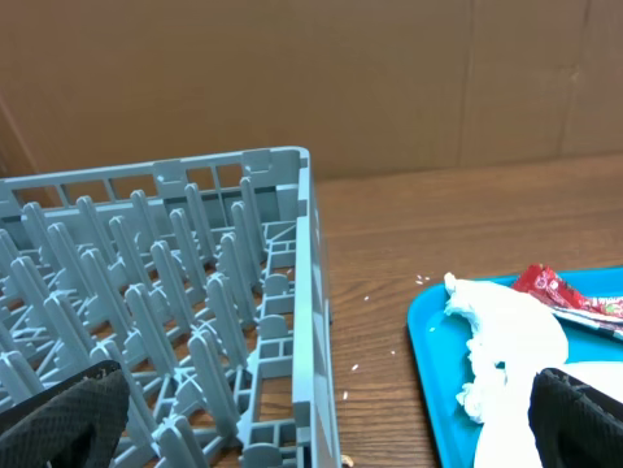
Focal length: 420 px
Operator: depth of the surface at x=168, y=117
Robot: The surface at x=168, y=117 sits about 59.7 cm away.
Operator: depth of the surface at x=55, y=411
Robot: The surface at x=55, y=411 sits about 7.3 cm away.
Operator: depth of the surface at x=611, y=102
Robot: The surface at x=611, y=102 sits about 55.3 cm away.
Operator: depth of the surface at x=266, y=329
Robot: The surface at x=266, y=329 sits about 32.9 cm away.
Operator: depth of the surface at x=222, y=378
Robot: The surface at x=222, y=378 sits about 24.2 cm away.
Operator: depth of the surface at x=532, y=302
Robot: The surface at x=532, y=302 sits about 29.2 cm away.
